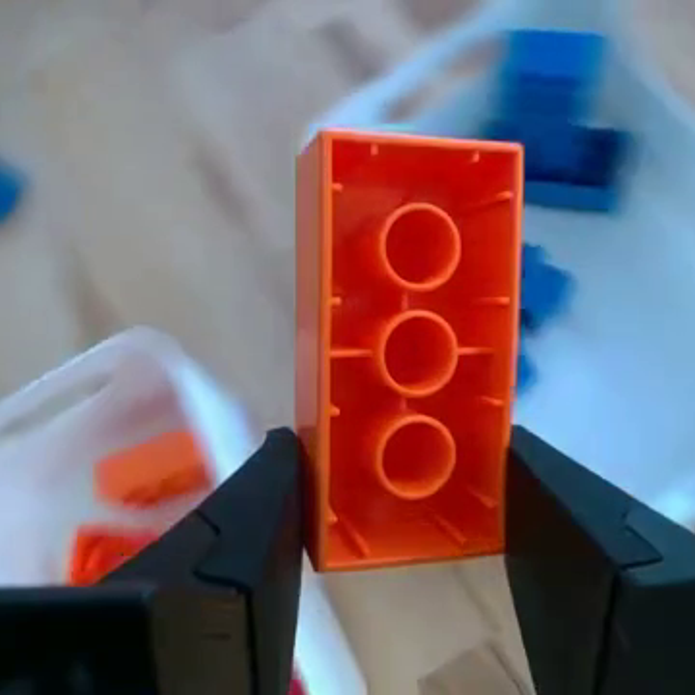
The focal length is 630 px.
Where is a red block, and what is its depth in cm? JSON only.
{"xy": [416, 342], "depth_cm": 9.5}
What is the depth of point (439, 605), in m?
0.269
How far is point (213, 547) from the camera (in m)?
0.066
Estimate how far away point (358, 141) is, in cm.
8.8
